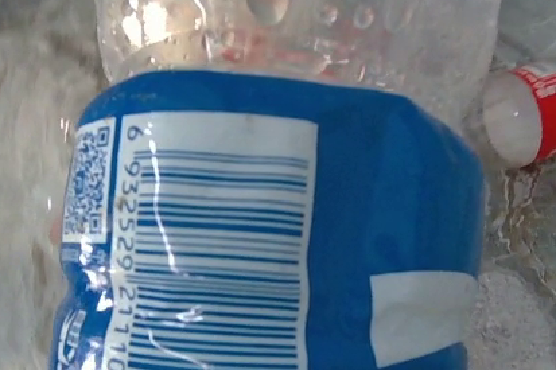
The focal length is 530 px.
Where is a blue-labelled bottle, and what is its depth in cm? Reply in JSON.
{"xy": [269, 253], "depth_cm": 5.8}
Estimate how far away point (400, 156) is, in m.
0.062
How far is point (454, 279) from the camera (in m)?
0.065
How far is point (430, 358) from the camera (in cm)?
6.3
